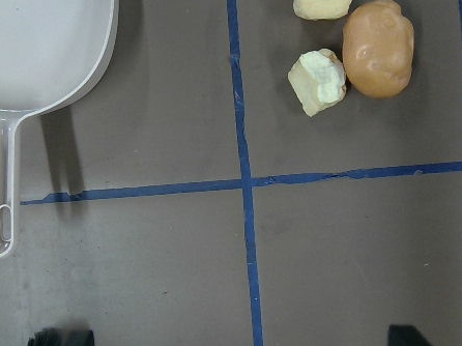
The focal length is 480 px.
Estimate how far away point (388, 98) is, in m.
0.50
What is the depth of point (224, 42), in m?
0.50
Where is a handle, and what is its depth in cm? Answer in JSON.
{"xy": [0, 197], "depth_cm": 45.3}
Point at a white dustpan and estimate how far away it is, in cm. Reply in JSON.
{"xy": [0, 49], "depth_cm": 51.2}
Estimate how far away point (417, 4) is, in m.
0.49
